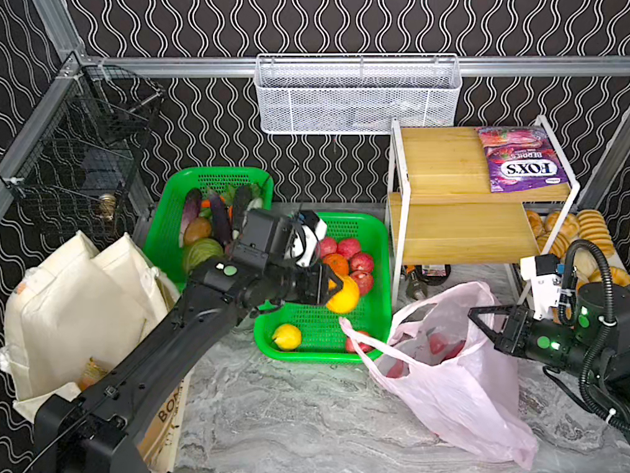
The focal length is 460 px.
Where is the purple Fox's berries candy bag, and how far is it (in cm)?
(519, 158), 79.8 cm
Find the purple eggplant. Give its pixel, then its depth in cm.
(192, 207), 117.5 cm
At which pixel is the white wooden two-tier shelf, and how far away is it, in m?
(457, 197), 0.790 m
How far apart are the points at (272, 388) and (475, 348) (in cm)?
43.2
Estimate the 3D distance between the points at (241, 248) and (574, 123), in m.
0.858
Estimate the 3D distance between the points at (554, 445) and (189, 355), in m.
0.700
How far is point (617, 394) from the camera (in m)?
0.504
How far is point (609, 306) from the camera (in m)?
0.491
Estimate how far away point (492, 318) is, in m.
0.675
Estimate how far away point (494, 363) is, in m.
0.794
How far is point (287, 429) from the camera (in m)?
0.872
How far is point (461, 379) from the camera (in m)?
0.692
